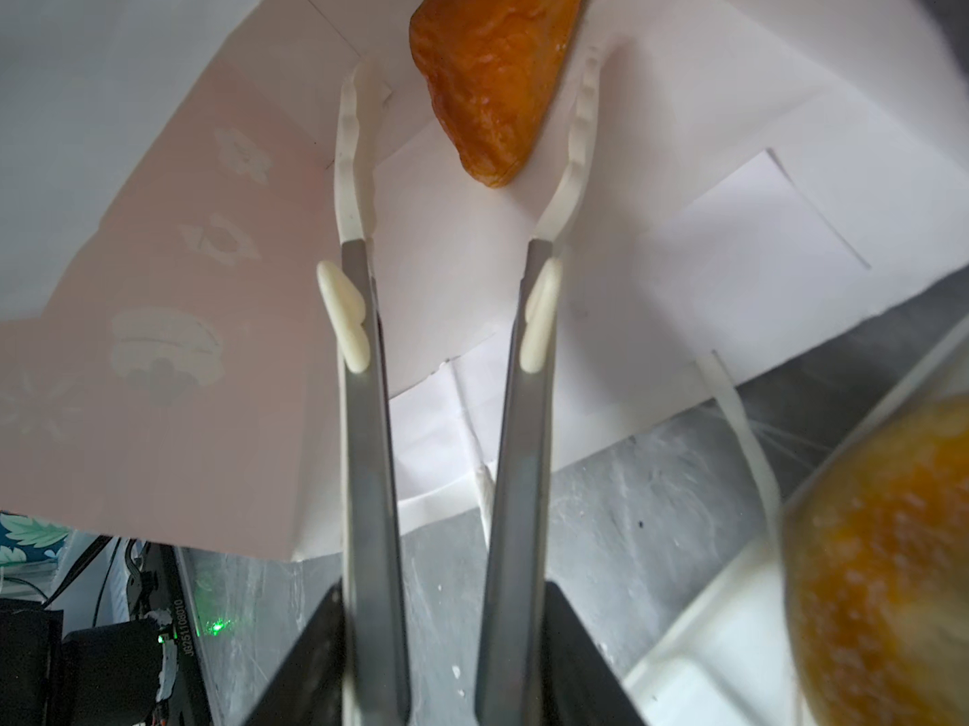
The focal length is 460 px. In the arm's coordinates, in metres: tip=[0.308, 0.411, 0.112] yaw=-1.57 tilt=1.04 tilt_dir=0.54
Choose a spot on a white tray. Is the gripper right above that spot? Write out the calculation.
White tray: pixel (707, 687)
Where the gripper would land: (613, 573)
Offset right in the picture ≈ 0.024 m
Offset up in the picture ≈ -0.027 m
Picture right, in the arm's axes = (cos(yaw), sin(yaw)) = (cos(-1.57), sin(-1.57)) = (0.001, -1.000)
Picture up, in the arm's axes = (-sin(yaw), cos(yaw)) = (1.000, 0.001)
Move = offset right × picture right + offset up × picture up = 0.024 × (0.001, -1.000) + (-0.027) × (1.000, 0.001) = (-0.027, -0.024) m
Target = tip + move = (0.308, 0.411) + (-0.027, -0.024) = (0.281, 0.387) m
Length of the move = √((-0.027)² + (-0.024)²) = 0.036 m
Lined up (within 0.02 m)? 0.036 ≥ 0.02, so no
